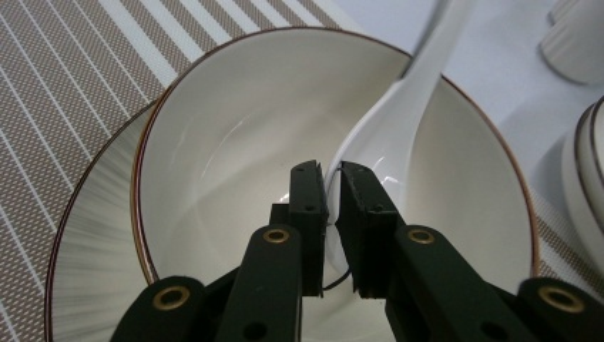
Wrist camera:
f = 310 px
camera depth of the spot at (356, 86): 12.9cm.
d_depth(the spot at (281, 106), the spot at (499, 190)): 3.1cm.
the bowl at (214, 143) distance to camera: 12.3cm.
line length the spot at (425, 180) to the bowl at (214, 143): 8.3cm.
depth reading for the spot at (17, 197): 13.4cm.
